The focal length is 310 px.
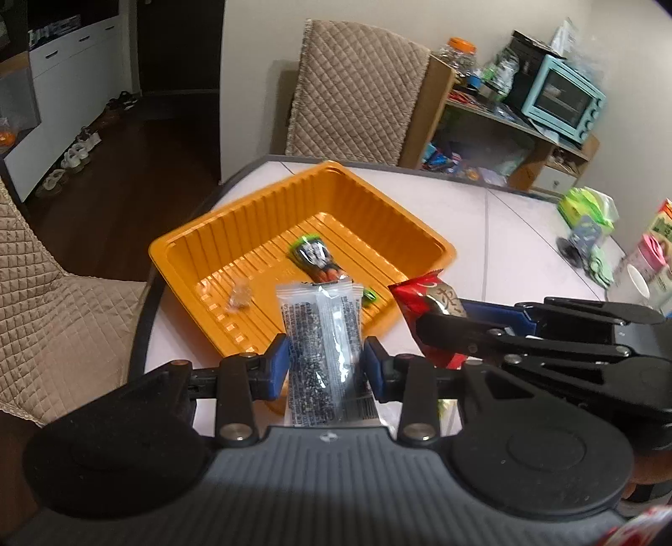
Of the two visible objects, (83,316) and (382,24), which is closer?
(83,316)

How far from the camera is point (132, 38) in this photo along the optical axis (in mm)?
1778

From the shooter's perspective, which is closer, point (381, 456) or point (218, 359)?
point (381, 456)

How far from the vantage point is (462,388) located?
86mm

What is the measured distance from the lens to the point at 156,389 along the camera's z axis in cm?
7.6

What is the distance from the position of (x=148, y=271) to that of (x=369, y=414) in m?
1.300

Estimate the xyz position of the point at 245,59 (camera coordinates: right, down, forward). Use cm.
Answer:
(-33.2, -82.8, 102.6)

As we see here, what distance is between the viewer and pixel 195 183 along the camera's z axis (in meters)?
1.564

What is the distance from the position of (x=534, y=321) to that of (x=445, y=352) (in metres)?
0.057

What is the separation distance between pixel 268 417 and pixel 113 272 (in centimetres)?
124.2

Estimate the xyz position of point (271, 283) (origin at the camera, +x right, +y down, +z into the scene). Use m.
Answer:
(-0.065, 0.021, 0.354)

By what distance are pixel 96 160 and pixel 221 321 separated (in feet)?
6.854

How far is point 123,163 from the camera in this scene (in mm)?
1606

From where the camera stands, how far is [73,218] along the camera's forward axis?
1.267 meters

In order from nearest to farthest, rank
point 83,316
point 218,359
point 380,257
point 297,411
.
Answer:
point 297,411
point 218,359
point 380,257
point 83,316

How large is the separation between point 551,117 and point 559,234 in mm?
793

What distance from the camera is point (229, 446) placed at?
0.185ft

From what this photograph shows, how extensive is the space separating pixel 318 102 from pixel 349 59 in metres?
0.191

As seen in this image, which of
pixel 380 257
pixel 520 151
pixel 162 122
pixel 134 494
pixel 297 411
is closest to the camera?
pixel 134 494

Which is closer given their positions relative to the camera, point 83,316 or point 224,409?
point 224,409

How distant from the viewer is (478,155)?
1275mm

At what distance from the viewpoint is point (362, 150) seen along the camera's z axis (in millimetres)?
1133

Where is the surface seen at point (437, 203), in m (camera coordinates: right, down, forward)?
(0.196, -0.111, 0.528)
